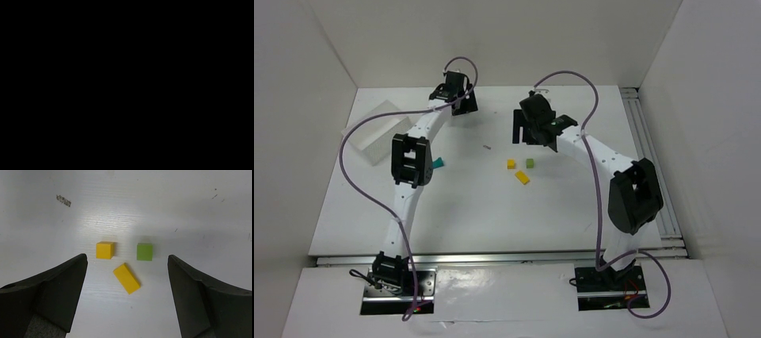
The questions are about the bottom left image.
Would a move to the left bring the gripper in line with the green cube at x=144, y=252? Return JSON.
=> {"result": false}
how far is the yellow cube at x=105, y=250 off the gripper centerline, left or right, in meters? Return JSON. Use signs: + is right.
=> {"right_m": -0.040}
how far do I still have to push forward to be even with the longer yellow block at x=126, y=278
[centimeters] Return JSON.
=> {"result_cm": 4.5}
